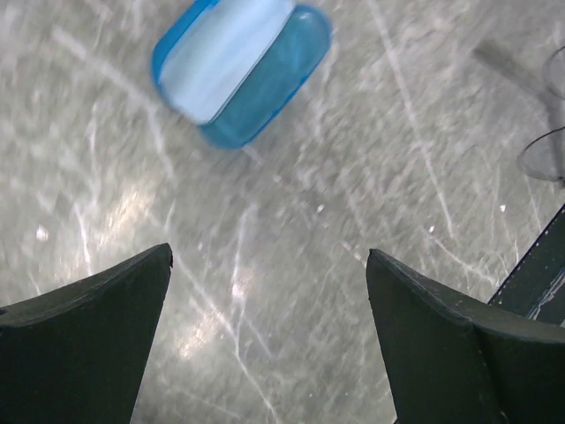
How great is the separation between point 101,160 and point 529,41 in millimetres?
500

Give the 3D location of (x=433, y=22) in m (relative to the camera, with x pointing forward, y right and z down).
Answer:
(0.377, 0.167, -0.211)

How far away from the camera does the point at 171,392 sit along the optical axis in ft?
1.122

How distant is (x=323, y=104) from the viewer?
0.354 m

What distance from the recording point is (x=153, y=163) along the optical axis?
0.316m

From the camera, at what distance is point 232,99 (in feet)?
1.078

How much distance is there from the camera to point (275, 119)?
342 millimetres

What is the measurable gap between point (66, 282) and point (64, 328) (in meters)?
0.273

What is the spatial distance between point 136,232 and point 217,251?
0.077m

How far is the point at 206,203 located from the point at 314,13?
0.208 meters

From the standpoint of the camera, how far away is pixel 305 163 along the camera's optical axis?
355 mm

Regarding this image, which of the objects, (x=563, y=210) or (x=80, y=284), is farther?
(x=563, y=210)

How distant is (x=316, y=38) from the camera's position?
1.124ft

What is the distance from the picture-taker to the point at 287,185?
0.352 metres

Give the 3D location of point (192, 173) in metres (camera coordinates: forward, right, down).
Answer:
(0.326, -0.084, -0.038)

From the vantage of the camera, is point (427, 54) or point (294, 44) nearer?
point (294, 44)

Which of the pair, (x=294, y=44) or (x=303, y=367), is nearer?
(x=294, y=44)

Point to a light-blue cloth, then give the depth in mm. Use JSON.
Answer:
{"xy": [225, 53], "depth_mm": 307}

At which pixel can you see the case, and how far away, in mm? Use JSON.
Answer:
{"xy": [265, 97], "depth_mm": 337}
